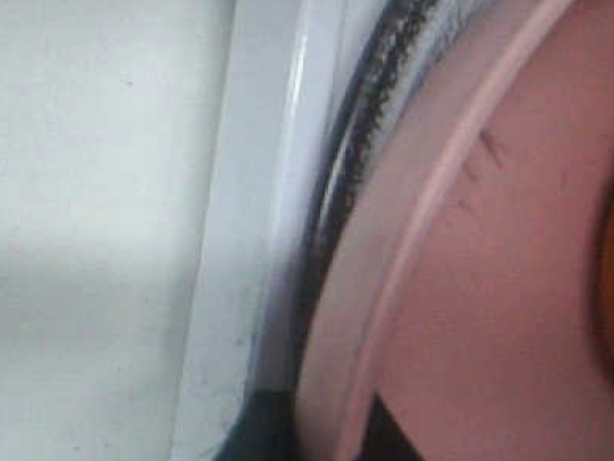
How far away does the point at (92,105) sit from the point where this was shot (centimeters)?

~16.0 cm

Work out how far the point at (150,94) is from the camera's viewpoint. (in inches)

~6.5 in

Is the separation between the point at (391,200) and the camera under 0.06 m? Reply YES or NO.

NO

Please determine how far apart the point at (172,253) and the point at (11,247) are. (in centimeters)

~3.3 cm

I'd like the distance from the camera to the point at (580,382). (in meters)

~0.150 m

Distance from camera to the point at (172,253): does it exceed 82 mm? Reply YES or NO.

YES

